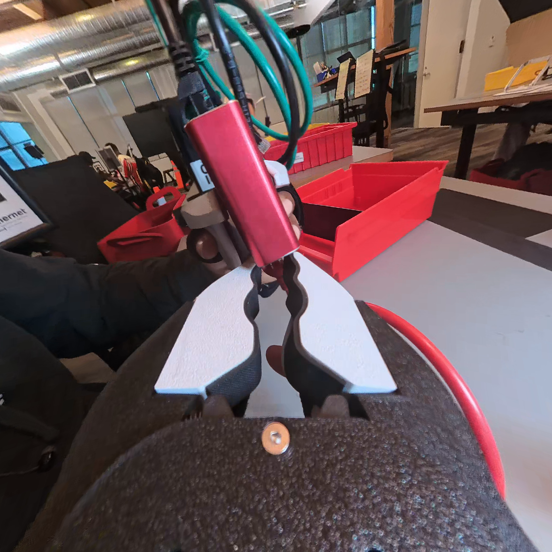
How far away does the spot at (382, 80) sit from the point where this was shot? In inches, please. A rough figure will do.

About 108in

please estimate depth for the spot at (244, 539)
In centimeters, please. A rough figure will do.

About 4cm

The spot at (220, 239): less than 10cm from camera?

No

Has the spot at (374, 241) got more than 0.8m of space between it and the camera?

No

